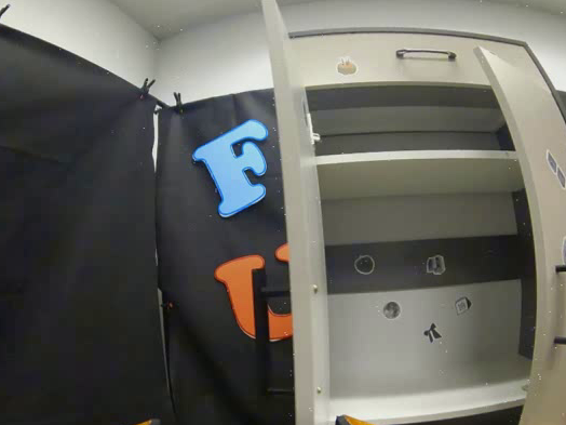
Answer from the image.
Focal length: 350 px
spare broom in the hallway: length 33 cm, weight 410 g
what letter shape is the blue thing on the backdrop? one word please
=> f
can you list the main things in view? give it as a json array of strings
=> ["open cabinet", "shelves", "handles", "stickers", "blue letter", "orange letter", "black curtain", "clips"]
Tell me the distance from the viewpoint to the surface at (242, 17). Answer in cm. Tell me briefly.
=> 179.9 cm, roughly.
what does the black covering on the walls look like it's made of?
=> some kind of fabric
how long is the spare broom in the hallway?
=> the spare broom is 33 cm long.
